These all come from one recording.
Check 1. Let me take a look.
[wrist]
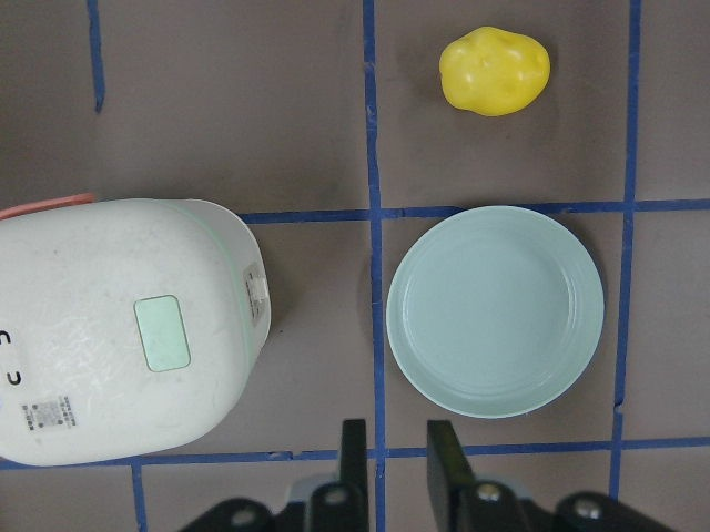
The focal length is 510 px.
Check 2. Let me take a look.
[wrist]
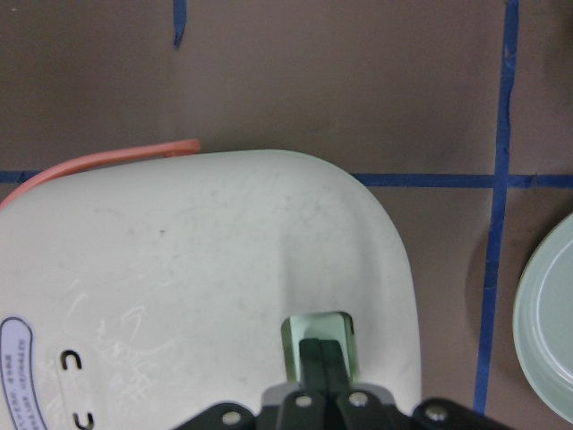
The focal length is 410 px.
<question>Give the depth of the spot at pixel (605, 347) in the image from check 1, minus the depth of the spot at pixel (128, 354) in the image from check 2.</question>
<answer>13.8 inches</answer>
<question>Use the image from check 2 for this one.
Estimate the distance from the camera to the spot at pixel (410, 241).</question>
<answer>Approx. 12.9 inches</answer>
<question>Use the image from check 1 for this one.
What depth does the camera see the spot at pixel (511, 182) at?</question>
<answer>Approx. 18.9 inches</answer>
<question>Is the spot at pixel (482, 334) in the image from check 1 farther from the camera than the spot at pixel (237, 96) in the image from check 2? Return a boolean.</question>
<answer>True</answer>
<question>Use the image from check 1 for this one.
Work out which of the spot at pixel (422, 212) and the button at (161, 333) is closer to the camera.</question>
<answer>The button at (161, 333)</answer>
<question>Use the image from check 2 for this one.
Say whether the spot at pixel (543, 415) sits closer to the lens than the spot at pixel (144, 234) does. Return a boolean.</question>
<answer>False</answer>
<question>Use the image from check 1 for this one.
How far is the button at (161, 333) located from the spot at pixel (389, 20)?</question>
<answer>Approx. 13.1 inches</answer>
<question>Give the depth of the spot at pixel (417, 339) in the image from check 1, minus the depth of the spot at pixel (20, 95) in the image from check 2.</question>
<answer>6.1 inches</answer>
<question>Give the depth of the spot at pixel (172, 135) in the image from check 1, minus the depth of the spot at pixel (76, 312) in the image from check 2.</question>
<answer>12.5 inches</answer>
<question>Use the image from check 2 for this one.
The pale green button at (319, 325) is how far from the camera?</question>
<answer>Approx. 5.9 inches</answer>
